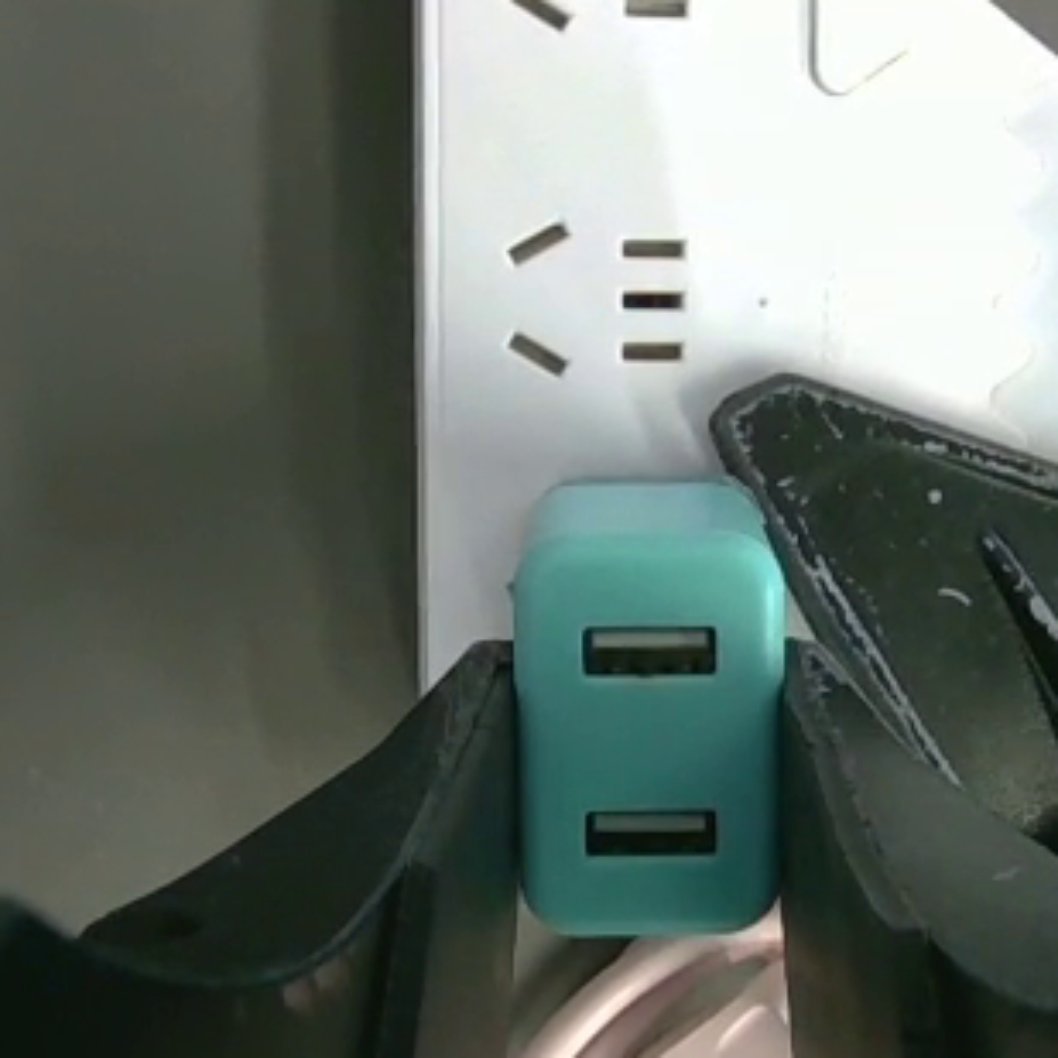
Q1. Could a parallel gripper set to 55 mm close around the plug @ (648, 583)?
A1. Yes

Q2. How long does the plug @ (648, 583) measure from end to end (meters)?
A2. 0.043

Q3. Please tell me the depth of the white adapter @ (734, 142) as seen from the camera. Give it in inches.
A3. 6.3

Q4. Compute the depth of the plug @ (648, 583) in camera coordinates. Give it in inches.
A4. 4.8

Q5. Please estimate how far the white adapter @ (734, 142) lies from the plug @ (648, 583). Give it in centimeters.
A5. 6.4

